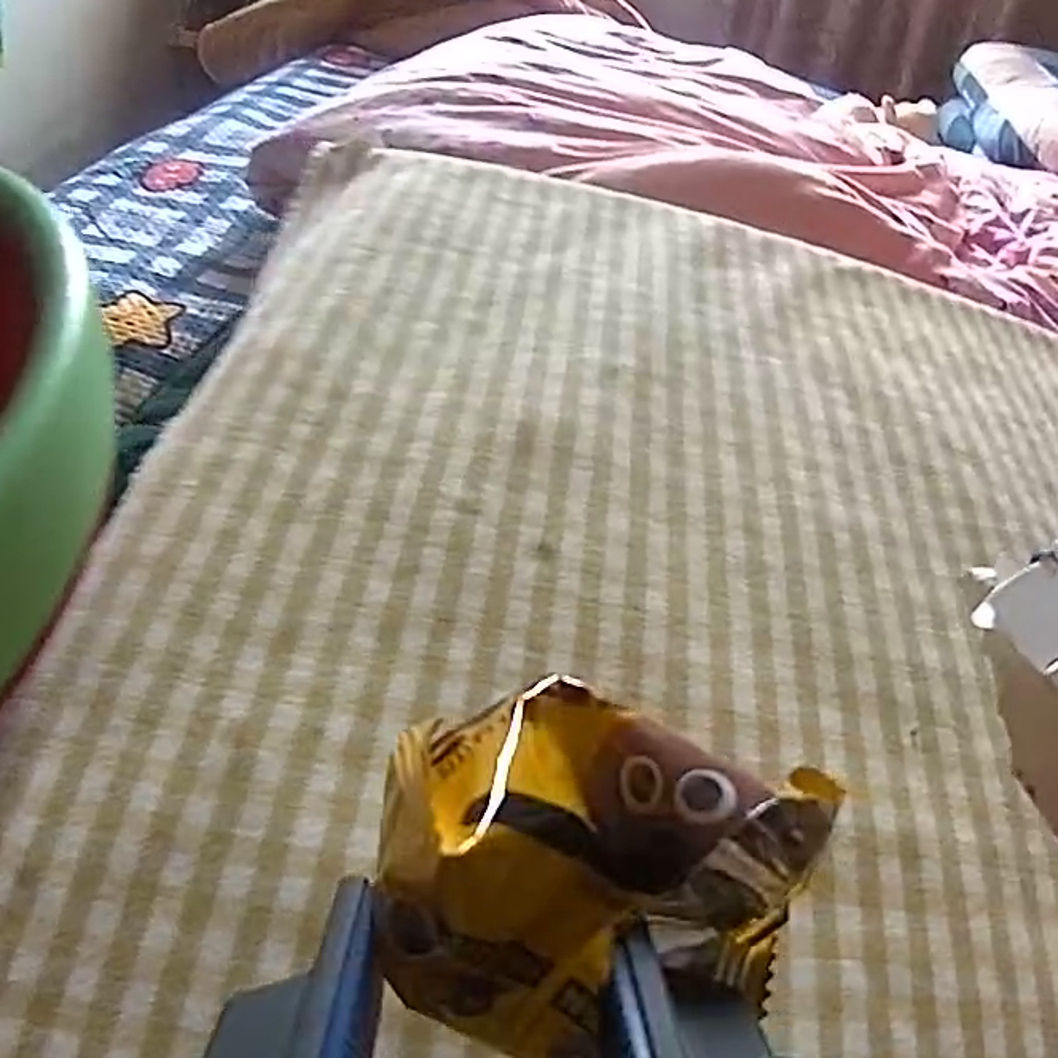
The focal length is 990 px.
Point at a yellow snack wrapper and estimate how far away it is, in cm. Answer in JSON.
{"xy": [545, 819], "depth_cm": 10.3}
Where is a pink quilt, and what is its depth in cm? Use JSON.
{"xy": [590, 101], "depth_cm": 96.8}
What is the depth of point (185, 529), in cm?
20.9
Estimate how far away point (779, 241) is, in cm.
36.4
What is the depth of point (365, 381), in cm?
25.5
